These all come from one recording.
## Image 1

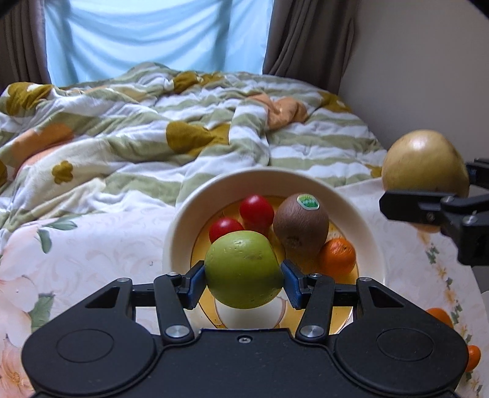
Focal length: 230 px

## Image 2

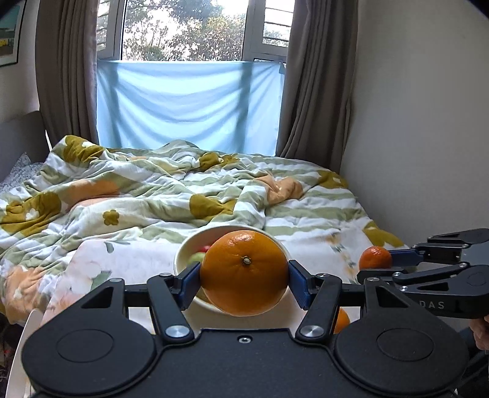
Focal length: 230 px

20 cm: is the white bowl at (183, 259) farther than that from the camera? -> Yes
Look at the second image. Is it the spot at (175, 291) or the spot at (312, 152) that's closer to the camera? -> spot at (175, 291)
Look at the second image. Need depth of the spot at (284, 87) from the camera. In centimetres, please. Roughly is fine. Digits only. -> 122
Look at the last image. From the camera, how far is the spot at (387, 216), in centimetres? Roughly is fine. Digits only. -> 94
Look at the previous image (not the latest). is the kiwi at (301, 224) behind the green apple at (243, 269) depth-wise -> Yes
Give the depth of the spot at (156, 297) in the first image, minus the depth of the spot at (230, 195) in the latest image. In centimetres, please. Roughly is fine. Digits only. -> -83
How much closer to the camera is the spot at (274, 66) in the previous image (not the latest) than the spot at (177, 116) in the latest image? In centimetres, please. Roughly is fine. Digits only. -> 30
